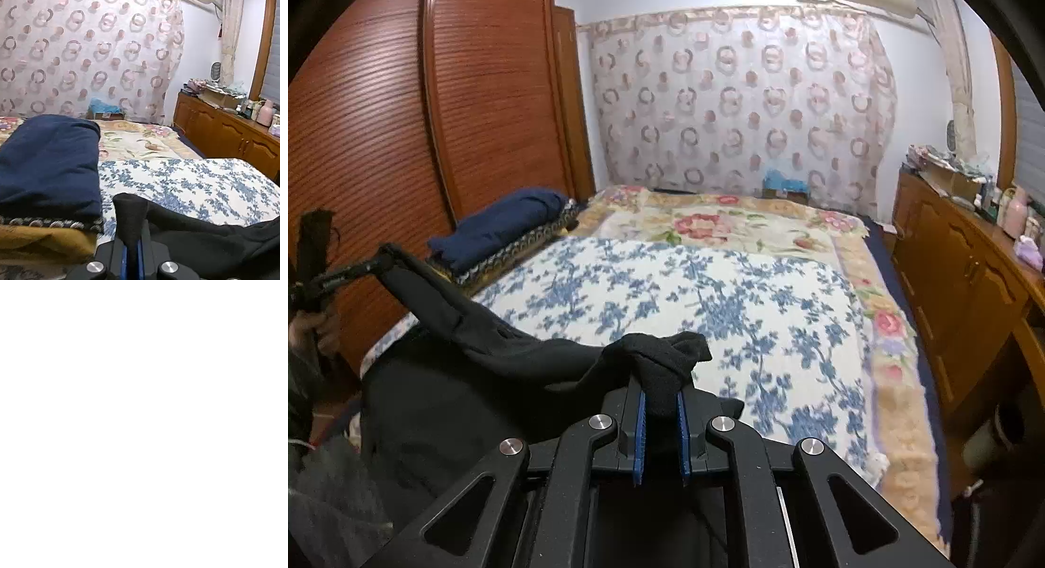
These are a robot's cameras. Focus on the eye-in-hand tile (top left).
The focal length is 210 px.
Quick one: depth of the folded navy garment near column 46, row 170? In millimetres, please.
254 mm
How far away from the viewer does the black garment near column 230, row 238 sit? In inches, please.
7.5 in
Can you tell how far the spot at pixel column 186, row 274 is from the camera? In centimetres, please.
6.6 cm
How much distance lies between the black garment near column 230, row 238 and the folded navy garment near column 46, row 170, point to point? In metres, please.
0.239 m
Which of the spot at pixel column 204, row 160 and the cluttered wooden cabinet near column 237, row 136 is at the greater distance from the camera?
The cluttered wooden cabinet near column 237, row 136
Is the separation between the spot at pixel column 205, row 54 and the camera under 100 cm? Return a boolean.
False
